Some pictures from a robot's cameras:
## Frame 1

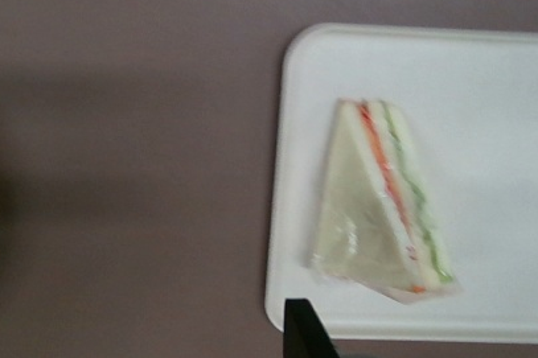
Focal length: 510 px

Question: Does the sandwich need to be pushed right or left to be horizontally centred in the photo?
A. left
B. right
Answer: A

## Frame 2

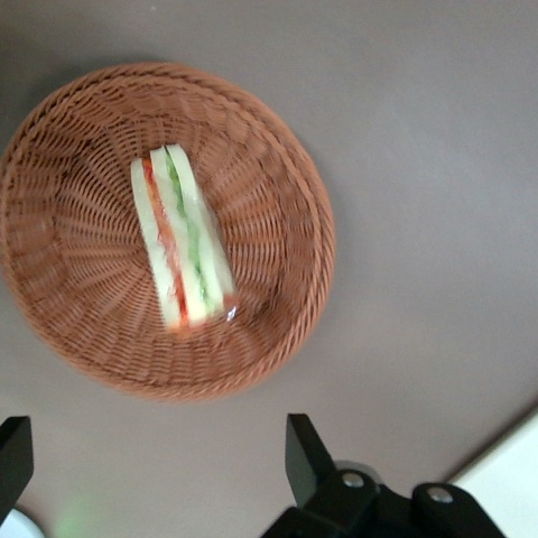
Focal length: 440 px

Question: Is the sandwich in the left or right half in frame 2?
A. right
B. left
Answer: B

